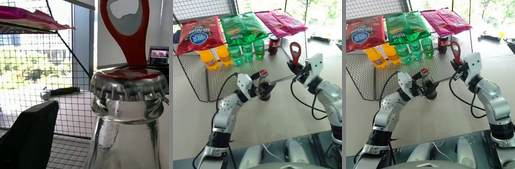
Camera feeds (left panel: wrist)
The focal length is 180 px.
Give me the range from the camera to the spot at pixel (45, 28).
~11.2in.
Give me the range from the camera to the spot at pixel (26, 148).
~2.5in.
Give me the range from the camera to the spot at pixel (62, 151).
~12.4in.
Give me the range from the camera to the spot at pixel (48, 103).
~3.6in.
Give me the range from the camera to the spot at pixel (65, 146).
~13.1in.
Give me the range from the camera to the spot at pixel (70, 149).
~12.6in.
